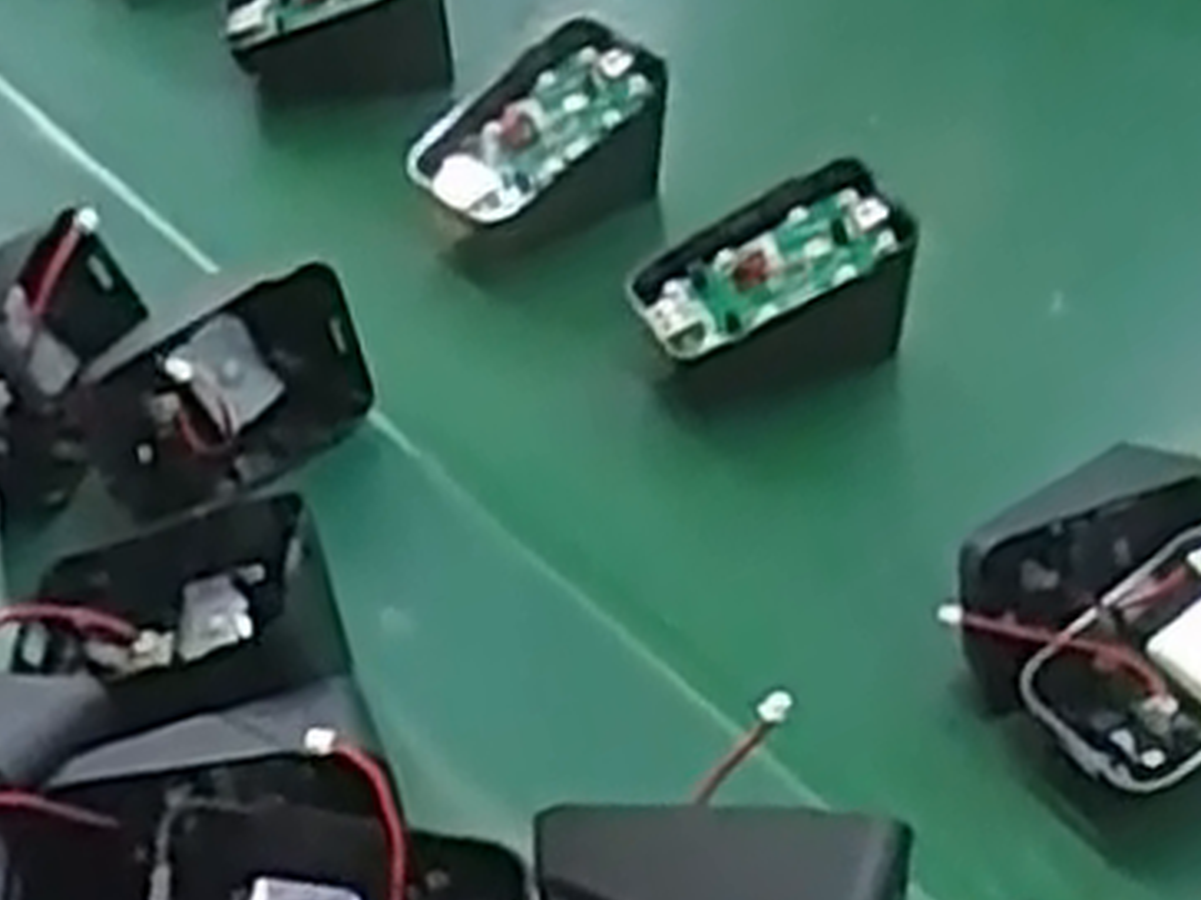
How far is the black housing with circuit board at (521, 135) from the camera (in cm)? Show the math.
Endpoints: (442, 224), (664, 60)
True size ≈ 7.6 cm
Apparent size = sqrt((664 - 442)^2 + (224 - 60)^2) = 276 px
Focal length ≈ 2120 px
Depth = focal length * true size / apparent size = 2120 * 7.6 / 276 = 58.4 cm
